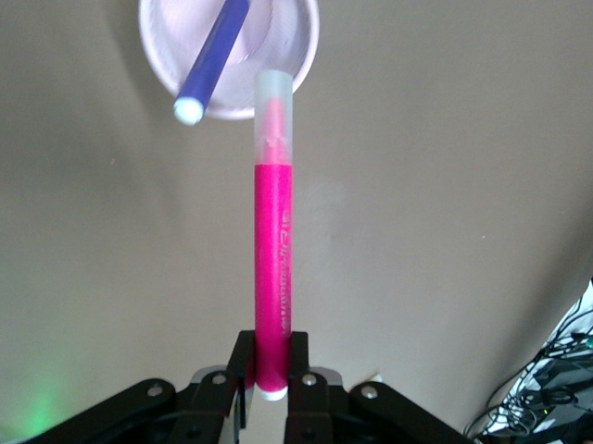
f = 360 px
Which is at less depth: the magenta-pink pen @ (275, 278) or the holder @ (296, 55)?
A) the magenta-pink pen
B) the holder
A
